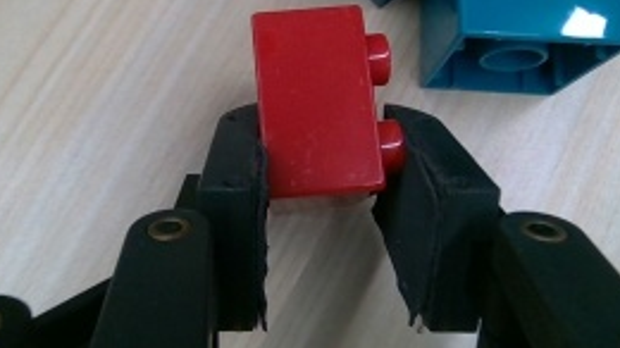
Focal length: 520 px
Question: Give an estimate of the overall length of the glossy red plastic building brick near (335, 151).
Answer: That's around 1.2 in.

Question: What's the glossy red plastic building brick near (335, 151)'s width?
Answer: That'd be about 0.8 in.

